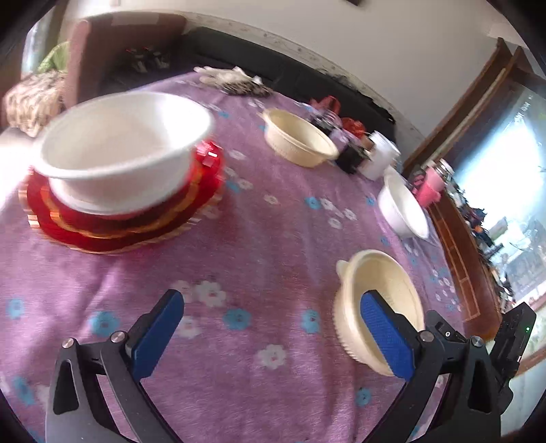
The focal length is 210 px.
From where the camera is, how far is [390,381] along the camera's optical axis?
0.585ft

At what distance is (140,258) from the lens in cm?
14.6

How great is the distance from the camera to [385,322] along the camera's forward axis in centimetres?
7.9

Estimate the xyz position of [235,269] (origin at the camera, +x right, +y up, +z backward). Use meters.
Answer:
(-0.034, -0.036, -0.185)

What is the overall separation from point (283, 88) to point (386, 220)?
4.074ft

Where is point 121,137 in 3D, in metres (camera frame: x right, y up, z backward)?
(-0.159, 0.097, -0.163)

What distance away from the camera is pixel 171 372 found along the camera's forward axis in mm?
109

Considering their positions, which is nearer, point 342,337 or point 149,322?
point 149,322

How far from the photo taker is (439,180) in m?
0.409

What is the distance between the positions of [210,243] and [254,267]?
1.84 inches

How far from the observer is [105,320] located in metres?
0.104

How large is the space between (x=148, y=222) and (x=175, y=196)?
3.7 cm

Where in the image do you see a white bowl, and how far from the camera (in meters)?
[126, 136], 0.166 meters

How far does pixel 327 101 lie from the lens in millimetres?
986

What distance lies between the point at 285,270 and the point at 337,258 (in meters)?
0.085

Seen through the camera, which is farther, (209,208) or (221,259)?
(209,208)

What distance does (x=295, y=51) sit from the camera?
1169 millimetres

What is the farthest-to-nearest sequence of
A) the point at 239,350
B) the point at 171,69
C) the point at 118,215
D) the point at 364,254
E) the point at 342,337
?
the point at 171,69 > the point at 364,254 > the point at 342,337 > the point at 239,350 > the point at 118,215
